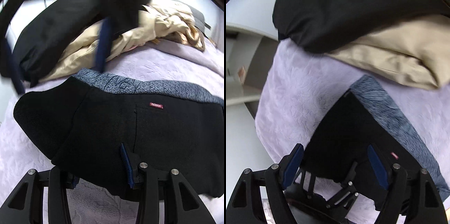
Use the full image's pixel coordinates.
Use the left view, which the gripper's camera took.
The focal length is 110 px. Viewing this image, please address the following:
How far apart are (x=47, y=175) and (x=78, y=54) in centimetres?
20.5

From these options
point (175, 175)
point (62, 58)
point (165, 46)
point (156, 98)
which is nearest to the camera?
point (175, 175)

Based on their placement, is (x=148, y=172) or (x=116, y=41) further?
(x=116, y=41)

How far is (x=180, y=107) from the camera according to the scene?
0.151 meters

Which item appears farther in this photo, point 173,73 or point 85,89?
point 173,73

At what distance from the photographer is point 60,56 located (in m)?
0.187

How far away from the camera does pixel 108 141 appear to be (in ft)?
0.375

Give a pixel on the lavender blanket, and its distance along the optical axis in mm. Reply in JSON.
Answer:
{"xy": [145, 65], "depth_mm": 219}

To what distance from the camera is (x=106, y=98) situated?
155 mm

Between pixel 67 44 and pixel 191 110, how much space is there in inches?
10.40

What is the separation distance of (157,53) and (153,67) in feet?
0.307

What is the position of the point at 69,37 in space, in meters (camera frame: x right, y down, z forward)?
(-0.081, -0.152, 0.164)

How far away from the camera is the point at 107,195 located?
0.321 feet

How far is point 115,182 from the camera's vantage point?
0.082m

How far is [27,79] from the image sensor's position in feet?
0.603

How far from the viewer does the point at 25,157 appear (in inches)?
4.51

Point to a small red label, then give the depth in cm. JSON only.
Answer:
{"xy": [156, 105], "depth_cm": 15.1}

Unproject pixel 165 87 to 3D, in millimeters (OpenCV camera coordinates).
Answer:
(95, -44, 166)

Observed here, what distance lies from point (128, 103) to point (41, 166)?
0.157 m
